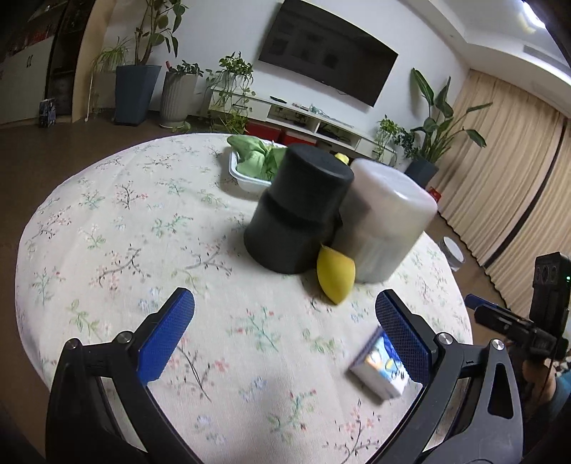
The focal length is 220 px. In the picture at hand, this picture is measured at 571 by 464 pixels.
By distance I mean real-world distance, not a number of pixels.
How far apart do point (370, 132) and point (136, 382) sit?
2.767 meters

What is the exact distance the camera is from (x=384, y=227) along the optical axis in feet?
0.666

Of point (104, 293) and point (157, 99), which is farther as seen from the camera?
point (157, 99)

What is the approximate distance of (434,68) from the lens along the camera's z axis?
69.29 inches

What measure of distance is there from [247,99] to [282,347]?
1825 mm

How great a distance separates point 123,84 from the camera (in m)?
1.116

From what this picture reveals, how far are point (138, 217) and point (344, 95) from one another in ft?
7.863

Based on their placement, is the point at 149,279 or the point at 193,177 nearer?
the point at 149,279

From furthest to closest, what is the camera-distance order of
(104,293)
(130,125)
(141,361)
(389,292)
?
(130,125) → (104,293) → (389,292) → (141,361)

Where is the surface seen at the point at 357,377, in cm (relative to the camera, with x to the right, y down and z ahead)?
(6.5, 13.2, 15.5)

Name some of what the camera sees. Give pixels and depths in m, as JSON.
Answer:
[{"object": "yellow egg-shaped sponge", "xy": [335, 275], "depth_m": 0.202}, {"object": "blue-and-white tissue pack", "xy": [380, 368], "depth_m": 0.140}, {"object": "white tray", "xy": [246, 180], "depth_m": 0.287}, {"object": "black cylinder", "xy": [298, 209], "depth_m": 0.189}, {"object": "green cloth", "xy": [257, 155], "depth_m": 0.321}, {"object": "frosted white container", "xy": [385, 221], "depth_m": 0.200}]

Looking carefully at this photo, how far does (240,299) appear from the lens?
0.183 m

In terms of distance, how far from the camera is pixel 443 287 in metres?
0.320

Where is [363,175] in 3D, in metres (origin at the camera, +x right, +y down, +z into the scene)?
(0.081, -0.054, 0.211)

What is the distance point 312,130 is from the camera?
1.970 meters

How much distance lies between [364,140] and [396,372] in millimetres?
2280

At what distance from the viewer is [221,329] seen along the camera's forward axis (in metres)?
0.155

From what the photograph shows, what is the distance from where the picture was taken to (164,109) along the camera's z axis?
4.655 ft
